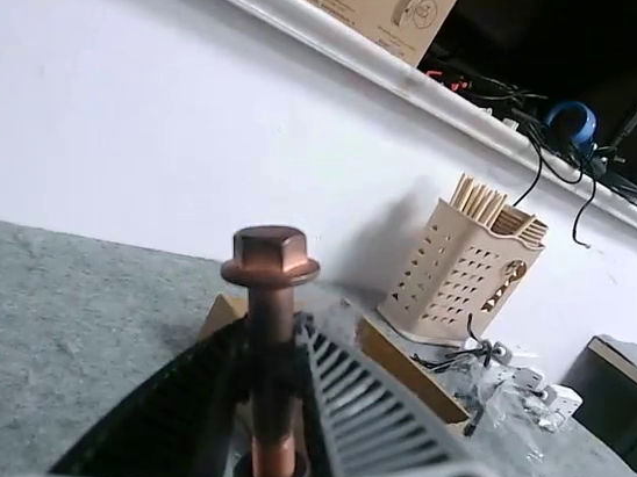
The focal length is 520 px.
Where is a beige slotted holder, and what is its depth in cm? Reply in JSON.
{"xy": [463, 261], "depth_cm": 61.2}
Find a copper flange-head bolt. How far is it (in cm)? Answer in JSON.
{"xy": [271, 264], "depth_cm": 11.6}
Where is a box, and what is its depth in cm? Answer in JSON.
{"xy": [398, 8], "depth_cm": 55.7}
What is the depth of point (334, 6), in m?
0.52
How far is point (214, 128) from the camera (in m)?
0.49
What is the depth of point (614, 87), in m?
1.03
